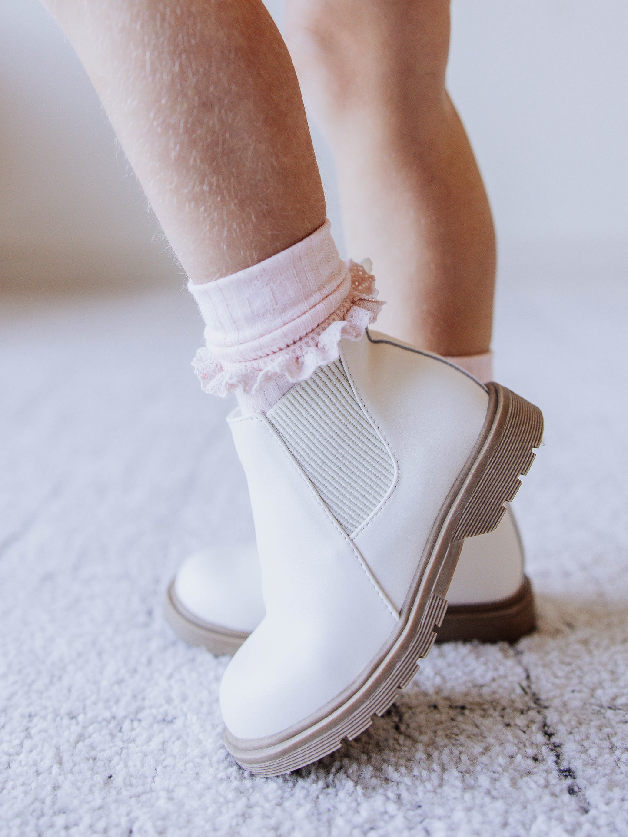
Tell me the distance between the camera and the white leather upper at (337, 564).
Answer:
Roughly 38.7 centimetres.
what depth is the ribbed elastic gore at
Answer:
About 38.8 centimetres from the camera.
Which measures more along its longest side: the boot's rubber outsole at (422, 594) or the lace trim on sock at (300, 350)?
Answer:
Going with the boot's rubber outsole.
